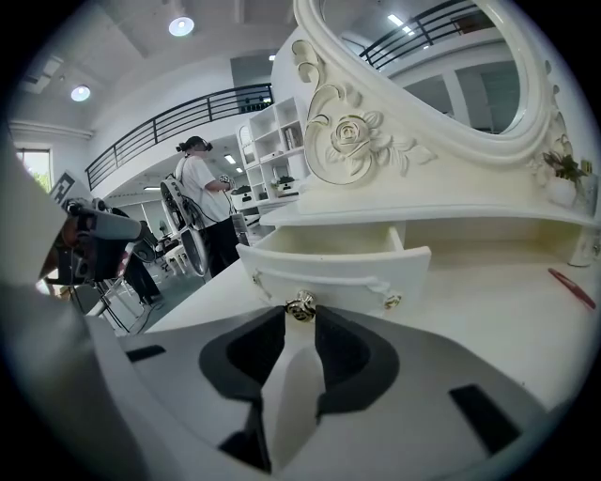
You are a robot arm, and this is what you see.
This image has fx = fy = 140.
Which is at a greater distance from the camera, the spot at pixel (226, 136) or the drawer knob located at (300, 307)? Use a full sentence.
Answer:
Of the spot at pixel (226, 136) and the drawer knob located at (300, 307), the camera is farther from the spot at pixel (226, 136).
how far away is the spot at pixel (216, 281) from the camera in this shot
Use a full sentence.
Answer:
The range from the camera to the spot at pixel (216, 281) is 231 mm.
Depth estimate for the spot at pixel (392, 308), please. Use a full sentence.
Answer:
In this image, the depth of the spot at pixel (392, 308) is roughly 89 mm.
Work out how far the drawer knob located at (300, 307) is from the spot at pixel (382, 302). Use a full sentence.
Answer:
The drawer knob located at (300, 307) and the spot at pixel (382, 302) sit about 63 mm from each other.
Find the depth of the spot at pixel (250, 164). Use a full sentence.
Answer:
Along the camera's viewing axis, the spot at pixel (250, 164) is 1800 mm out.
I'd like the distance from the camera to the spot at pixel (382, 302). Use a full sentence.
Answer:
Looking through the camera, the spot at pixel (382, 302) is about 89 mm away.
